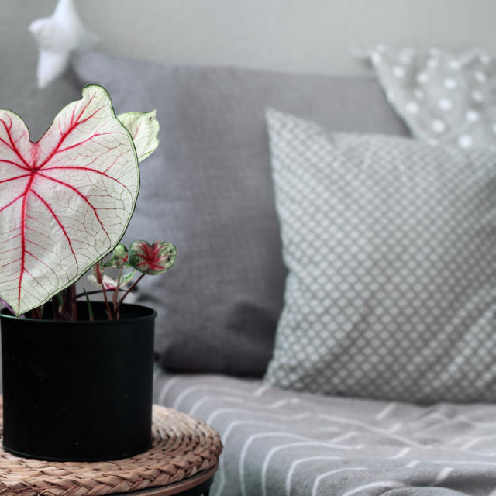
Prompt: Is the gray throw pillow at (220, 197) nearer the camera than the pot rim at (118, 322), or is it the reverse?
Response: the pot rim

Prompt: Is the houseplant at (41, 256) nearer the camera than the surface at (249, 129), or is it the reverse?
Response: the houseplant at (41, 256)

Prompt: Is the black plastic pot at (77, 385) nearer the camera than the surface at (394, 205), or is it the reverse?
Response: the black plastic pot at (77, 385)

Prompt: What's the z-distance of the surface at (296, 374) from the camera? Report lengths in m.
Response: approx. 1.336 m

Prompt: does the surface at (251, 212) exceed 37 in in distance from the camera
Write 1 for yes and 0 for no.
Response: 1

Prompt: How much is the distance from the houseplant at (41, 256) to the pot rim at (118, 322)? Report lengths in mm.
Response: approx. 117 mm

